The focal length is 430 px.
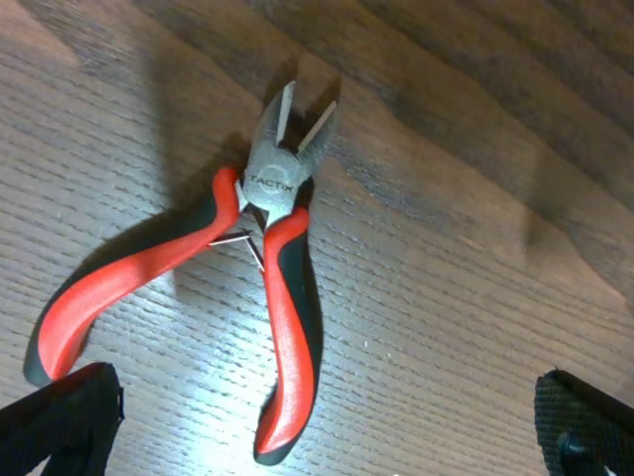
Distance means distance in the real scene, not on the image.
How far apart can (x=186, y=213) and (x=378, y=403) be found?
0.084 metres

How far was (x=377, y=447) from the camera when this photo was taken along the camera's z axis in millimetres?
144

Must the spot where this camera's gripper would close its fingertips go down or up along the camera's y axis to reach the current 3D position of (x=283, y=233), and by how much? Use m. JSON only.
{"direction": "up", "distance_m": 0.035}

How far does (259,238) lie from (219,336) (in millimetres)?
34

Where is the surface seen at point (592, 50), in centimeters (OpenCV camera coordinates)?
(6.5, -4.4, 9.8)

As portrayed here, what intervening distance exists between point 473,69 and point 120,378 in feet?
0.433

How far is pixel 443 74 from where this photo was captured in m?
0.101

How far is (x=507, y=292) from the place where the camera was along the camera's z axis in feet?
0.401

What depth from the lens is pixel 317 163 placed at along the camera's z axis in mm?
104

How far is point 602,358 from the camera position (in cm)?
13.1

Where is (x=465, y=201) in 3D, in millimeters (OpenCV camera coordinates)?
(39, -10, 112)

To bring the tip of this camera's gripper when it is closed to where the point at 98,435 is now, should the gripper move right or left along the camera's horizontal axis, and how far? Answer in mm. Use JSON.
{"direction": "left", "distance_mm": 47}

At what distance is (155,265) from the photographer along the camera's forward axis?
0.105 metres

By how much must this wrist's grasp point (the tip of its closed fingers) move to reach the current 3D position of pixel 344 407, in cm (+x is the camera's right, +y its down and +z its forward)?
(0.7, 2.1, 4.2)

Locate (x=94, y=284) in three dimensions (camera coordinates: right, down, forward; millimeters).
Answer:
(-55, 12, 107)

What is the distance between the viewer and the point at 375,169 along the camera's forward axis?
0.109 metres

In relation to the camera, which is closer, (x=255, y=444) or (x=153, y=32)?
(x=153, y=32)

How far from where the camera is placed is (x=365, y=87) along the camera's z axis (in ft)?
0.334

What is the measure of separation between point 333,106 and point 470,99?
0.111ft

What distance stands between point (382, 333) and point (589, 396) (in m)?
0.059

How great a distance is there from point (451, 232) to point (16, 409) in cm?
10.1

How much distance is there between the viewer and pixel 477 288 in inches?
4.78

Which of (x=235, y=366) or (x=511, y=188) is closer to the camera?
(x=511, y=188)

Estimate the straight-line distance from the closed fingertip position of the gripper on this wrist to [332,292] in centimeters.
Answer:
3.3
